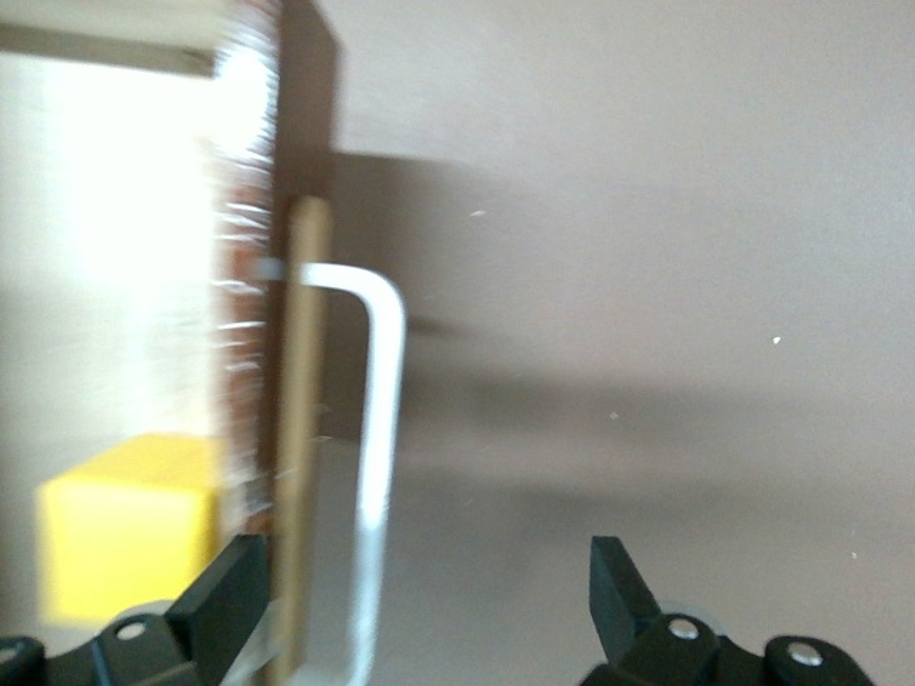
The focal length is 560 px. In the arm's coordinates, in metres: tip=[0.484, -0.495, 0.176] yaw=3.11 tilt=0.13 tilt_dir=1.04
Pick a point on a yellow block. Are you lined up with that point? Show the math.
Yellow block: at (129, 522)
Where the gripper would land: (463, 391)
Gap right in the picture ≈ -0.097 m
Gap up in the picture ≈ 0.006 m, ignoring height (the point only appears below the landing spot because of the viewpoint)
Picture right, in the arm's axes = (cos(yaw), sin(yaw)) = (cos(3.11), sin(3.11)) = (-1.000, 0.032)
Picture up, in the arm's axes = (-sin(yaw), cos(yaw)) = (-0.032, -1.000)
Move = gap right × picture right + gap up × picture up = -0.097 × (-1.000, 0.032) + 0.006 × (-0.032, -1.000) = (0.097, -0.009) m
New position = tip + move = (0.484, -0.495) + (0.097, -0.009) = (0.581, -0.504) m
Distance to move = √(0.097² + (-0.009)²) = 0.097 m
Lined up (within 0.02 m)? 0.097 ≥ 0.02, so no
